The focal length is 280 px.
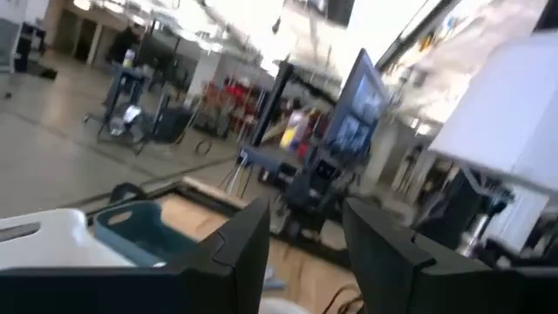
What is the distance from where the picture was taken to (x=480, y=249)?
490 millimetres

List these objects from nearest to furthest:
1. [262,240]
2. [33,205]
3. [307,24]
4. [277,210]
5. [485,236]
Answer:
[262,240] < [485,236] < [277,210] < [33,205] < [307,24]

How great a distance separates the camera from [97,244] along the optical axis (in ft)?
1.36

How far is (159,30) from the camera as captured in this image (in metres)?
4.33

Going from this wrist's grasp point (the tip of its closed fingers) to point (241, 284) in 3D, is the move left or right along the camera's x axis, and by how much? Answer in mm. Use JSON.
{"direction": "left", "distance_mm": 19}

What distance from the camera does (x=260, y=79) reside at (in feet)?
15.15

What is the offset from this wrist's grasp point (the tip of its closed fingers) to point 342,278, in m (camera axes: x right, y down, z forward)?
(0.131, 0.257, 0.544)

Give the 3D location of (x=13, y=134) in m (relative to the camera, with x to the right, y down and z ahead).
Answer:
(-2.409, -0.226, 2.514)

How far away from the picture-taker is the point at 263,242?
89 millimetres

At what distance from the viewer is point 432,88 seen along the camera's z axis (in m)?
4.00

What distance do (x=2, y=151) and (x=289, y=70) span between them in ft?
8.10

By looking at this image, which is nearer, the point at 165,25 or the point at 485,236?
the point at 485,236

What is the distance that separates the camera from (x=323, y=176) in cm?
62.9

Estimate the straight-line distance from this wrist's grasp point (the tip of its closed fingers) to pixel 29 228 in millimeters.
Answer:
433

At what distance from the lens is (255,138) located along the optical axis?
4.161ft

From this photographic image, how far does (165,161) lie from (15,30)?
9.400 feet

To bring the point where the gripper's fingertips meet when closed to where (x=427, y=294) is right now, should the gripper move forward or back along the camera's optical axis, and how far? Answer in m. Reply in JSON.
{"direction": "back", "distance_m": 0.055}

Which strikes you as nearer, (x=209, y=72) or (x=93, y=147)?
(x=93, y=147)

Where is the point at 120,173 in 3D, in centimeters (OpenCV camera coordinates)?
(-141.2, 11.6, 246.6)

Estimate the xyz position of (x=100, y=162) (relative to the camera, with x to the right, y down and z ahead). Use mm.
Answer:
(-1639, 25, 2540)

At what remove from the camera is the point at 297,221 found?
0.78 meters

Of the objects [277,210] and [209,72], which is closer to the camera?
[277,210]

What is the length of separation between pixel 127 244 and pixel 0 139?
2.94 meters

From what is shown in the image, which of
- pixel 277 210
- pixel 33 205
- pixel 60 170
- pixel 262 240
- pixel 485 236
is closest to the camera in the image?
pixel 262 240

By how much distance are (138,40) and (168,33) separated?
1.577 ft

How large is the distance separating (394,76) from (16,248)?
434.7 cm

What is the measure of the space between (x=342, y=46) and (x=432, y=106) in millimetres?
1591
